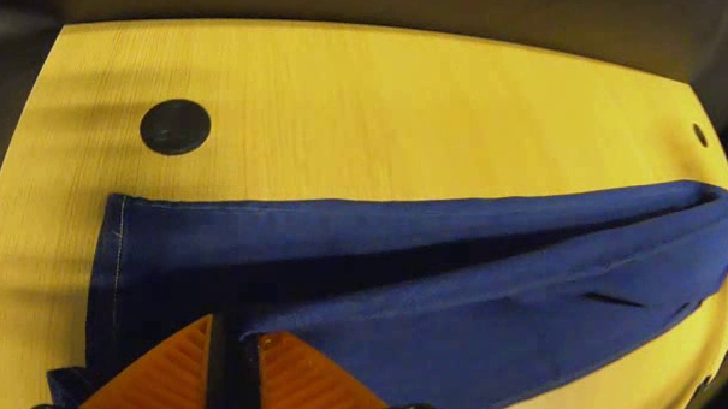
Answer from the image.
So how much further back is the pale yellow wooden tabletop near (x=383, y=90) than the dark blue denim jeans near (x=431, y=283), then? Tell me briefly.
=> Close to 61mm.
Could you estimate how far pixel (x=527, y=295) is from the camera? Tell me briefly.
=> Roughly 288mm from the viewpoint.
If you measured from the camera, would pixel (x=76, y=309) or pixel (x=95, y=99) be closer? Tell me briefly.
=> pixel (x=76, y=309)
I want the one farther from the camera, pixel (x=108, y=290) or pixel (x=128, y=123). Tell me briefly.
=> pixel (x=128, y=123)
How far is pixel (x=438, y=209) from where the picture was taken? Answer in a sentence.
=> It's roughly 295mm from the lens.
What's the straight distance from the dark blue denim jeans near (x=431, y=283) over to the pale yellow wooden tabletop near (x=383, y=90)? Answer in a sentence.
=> The distance is about 185mm.
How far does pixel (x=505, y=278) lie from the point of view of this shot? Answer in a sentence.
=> It's roughly 284mm from the lens.
